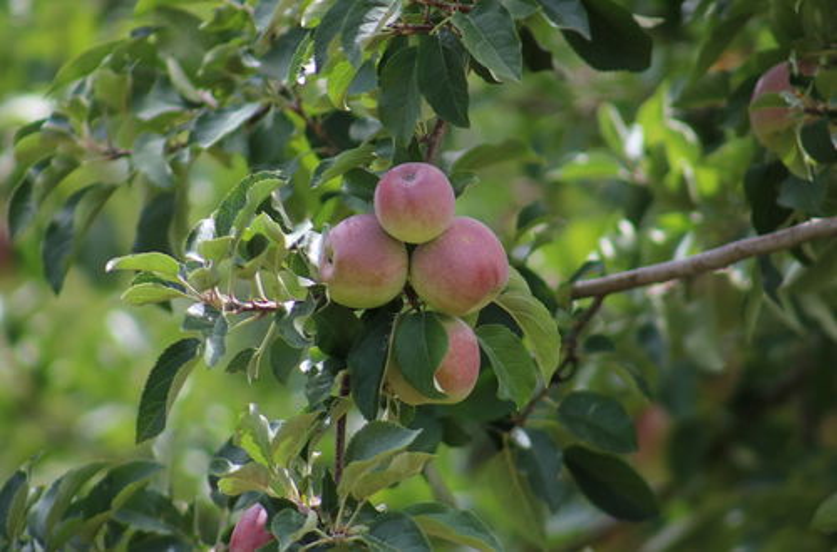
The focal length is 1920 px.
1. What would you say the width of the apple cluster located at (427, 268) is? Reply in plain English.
The physical width of the apple cluster located at (427, 268) comes out to 0.104 m.
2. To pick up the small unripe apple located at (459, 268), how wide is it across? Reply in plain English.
The span of the small unripe apple located at (459, 268) from edge to edge is 0.058 m.
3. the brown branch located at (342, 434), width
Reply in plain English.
In reality, the brown branch located at (342, 434) is 0.006 m wide.
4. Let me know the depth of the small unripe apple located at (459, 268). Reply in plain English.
In camera coordinates, the small unripe apple located at (459, 268) has a depth of 1.147 m.
